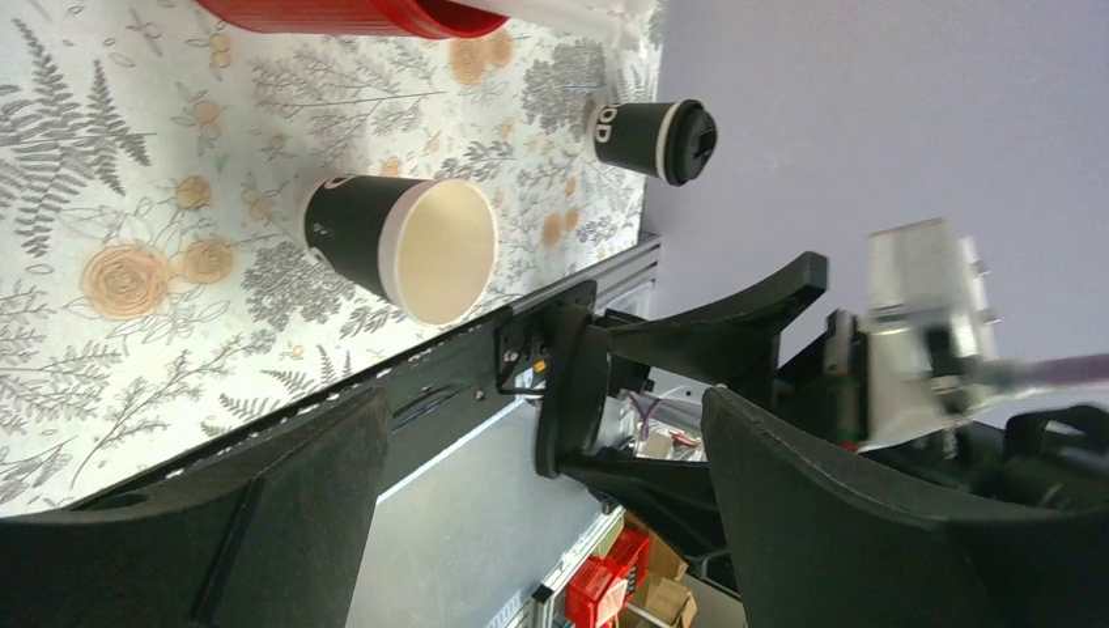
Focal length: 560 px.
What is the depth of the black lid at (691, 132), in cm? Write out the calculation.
Actual size ≈ 8.0 cm
Edge pixels: (688, 180), (694, 101)
Size in the image = √((694 - 688)² + (180 - 101)²) = 79 px
Distance from the camera = focal length × actual size / size in the image = 560 × 8.0 / 79 = 56.7 cm
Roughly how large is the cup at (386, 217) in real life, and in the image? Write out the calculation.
Actual size ≈ 12.2 cm
Edge pixels: (325, 180), (488, 280)
Size in the image = √((488 - 325)² + (280 - 180)²) = 191 px
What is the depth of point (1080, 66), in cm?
57.2
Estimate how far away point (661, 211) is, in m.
0.887
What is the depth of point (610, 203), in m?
0.728
